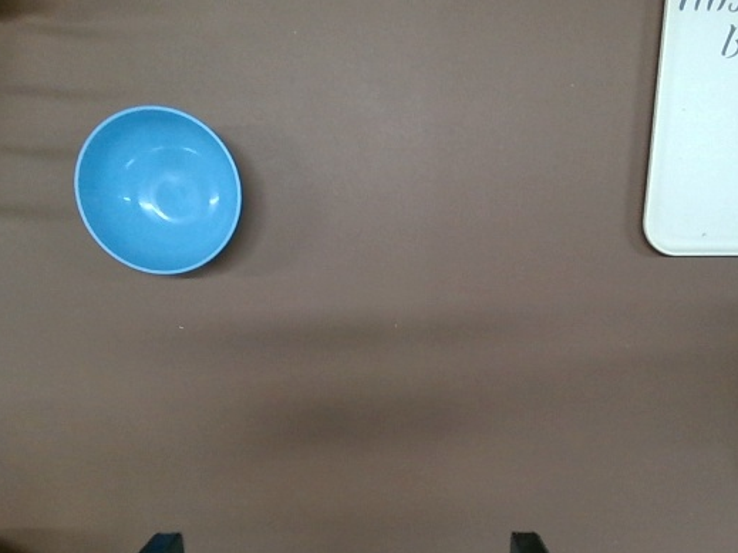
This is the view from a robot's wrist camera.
1. Set the gripper width for the blue bowl at x=157, y=184: how wide is it in meters? Tell me briefly.
Around 0.13 metres, I'd say.
2. What's the camera depth reading for the blue bowl at x=157, y=184 in meters? Tell me briefly.
Roughly 0.49 metres from the viewpoint.
